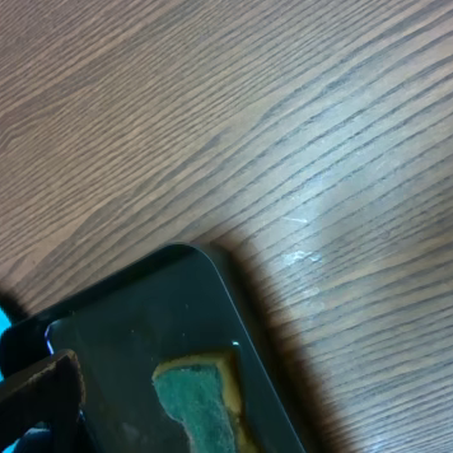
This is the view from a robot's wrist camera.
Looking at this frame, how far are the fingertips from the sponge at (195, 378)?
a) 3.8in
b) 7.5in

b)

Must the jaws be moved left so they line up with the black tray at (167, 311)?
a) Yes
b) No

a)

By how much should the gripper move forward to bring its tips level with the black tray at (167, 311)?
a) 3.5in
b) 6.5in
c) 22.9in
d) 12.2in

b)

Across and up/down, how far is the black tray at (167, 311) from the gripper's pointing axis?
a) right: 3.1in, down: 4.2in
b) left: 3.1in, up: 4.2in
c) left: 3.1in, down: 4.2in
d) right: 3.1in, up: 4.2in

c)

